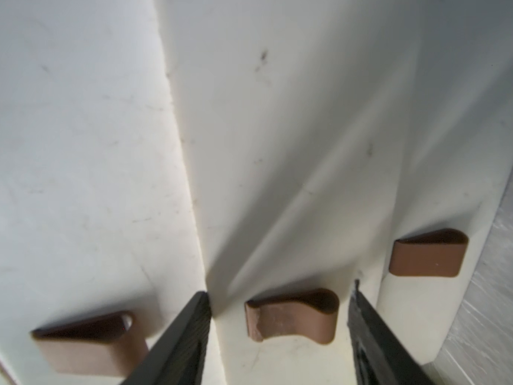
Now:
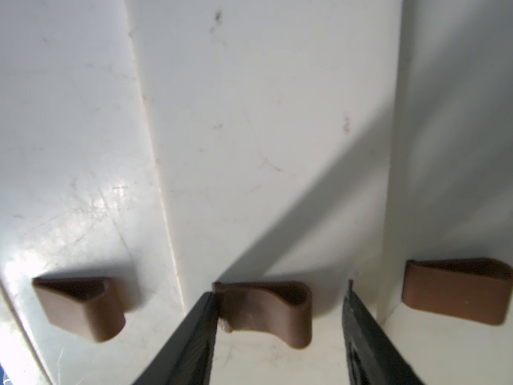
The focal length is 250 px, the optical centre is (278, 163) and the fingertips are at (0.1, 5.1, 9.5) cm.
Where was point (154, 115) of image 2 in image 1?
[193, 157]
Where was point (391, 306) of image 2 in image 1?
[382, 277]
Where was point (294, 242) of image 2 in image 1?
[320, 252]
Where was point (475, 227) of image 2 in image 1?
[441, 208]
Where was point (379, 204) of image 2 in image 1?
[389, 210]
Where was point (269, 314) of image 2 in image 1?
[299, 320]
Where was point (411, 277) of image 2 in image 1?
[397, 253]
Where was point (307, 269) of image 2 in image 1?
[328, 271]
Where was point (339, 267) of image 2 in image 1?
[351, 265]
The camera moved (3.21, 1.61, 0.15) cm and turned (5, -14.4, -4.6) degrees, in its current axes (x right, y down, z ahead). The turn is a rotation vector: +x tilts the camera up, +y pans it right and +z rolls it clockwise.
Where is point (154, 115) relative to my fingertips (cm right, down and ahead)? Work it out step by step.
In image 1: (193, 157)
Lens distortion: small
Corrected for the turn = (193, 157) rotated by (-5, 14.4, 4.6) degrees = (259, 175)
Parallax in x = 259 − 154 = 105 px
Pixels from centre = 259 − 278 = -19 px
Depth = (focal length × move right − pixels from centre × move ahead) / parallax = (250 × 3.21 − (-19) × 0.15) / 105 = (802.5 − (-2.85)) / 105 = 805.35 / 105 = 7.7 cm
Right of the camera = (x − centre x) × depth / focal length = (154 − 278) × 7.7 / 250 = -3.8 cm
Down from the camera = (y − centre y) × depth / focal length = (115 − 163) × 7.7 / 250 = -1.5 cm
From the fingertips = (right, down, depth) − fingertips = (-3.8, -1.5, 7.7) − (0.1, 5.1, 9.5) = (-3.9, -6.6, -1.8) cm
Between the fingers? no
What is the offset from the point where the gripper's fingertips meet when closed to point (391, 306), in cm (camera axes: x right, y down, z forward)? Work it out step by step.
In image 1: (382, 277)
Lens distortion: small
Corrected for the turn = (382, 277) rotated by (-5, 14.4, 4.6) degrees = (461, 338)
Parallax in x = 461 − 391 = 70 px
Pixels from centre = 461 − 278 = 183 px
Depth = (focal length × move right − pixels from centre × move ahead) / parallax = (250 × 3.21 − 183 × 0.15) / 70 = (802.5 − 27.45) / 70 = 775.05 / 70 = 11.1 cm
Right of the camera ≈ 5.0 cm
Down from the camera ≈ 5.9 cm
From the fingertips = (right, down, depth) − fingertips = (5.0, 5.9, 11.1) − (0.1, 5.1, 9.5) = (4.9, 0.8, 1.6) cm
Between the fingers? maybe
